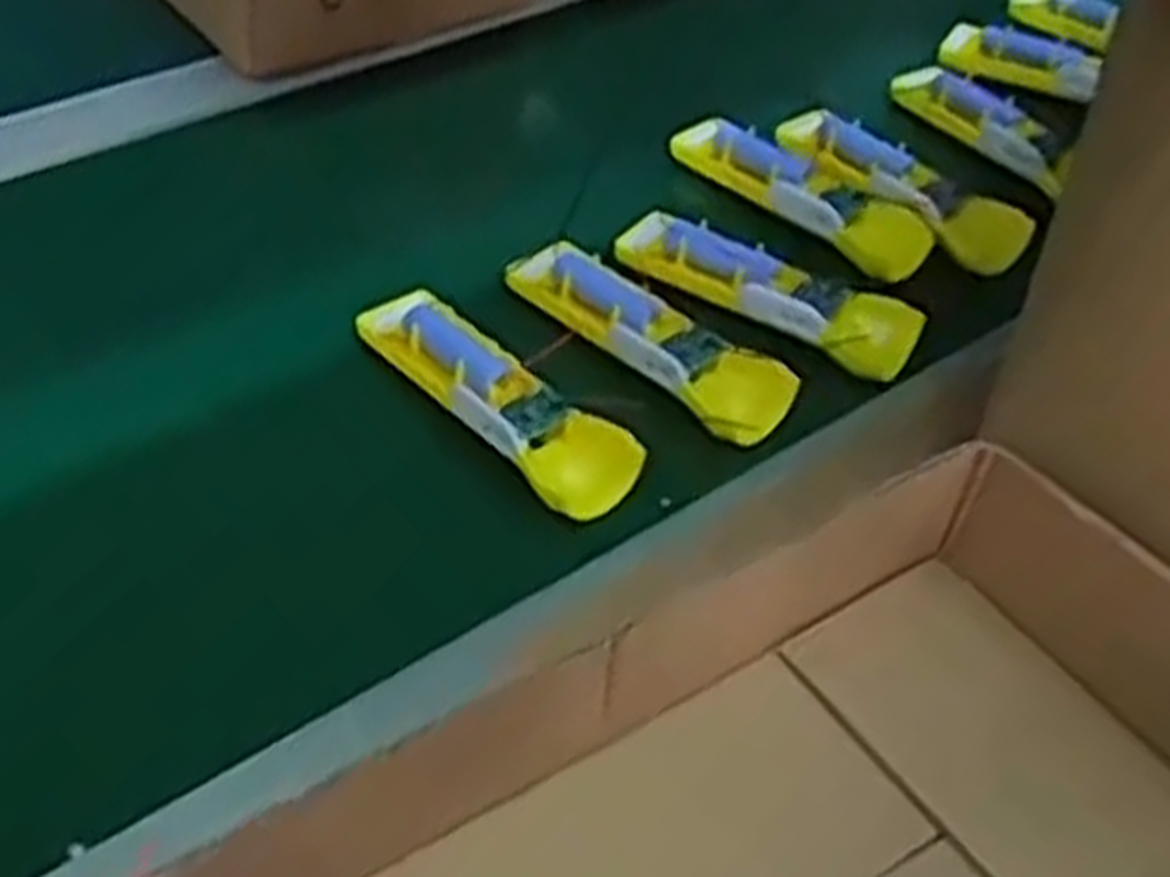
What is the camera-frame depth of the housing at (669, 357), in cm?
73.1
